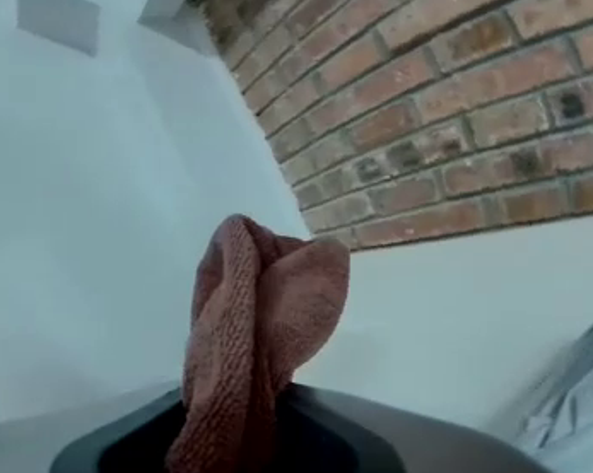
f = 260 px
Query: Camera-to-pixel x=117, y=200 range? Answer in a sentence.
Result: In camera coordinates, pixel x=117, y=200 has a depth of 41.9 centimetres.
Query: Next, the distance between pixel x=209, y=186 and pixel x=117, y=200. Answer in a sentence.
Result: Measured in 3D, the distance from pixel x=209, y=186 to pixel x=117, y=200 is 18.5 centimetres.
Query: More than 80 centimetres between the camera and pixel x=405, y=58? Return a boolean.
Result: False
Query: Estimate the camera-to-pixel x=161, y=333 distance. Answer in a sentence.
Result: Relative to the camera, pixel x=161, y=333 sits at a depth of 39.2 centimetres.
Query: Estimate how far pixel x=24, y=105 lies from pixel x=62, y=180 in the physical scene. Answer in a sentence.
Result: The distance separating pixel x=62, y=180 and pixel x=24, y=105 is roughly 22.5 centimetres.
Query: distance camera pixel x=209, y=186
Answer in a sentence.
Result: The distance from the camera to pixel x=209, y=186 is 47.8 centimetres.
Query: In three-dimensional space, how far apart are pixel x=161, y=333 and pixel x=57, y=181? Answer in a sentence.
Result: Pixel x=57, y=181 lies at a distance from pixel x=161, y=333 of about 38.7 centimetres.
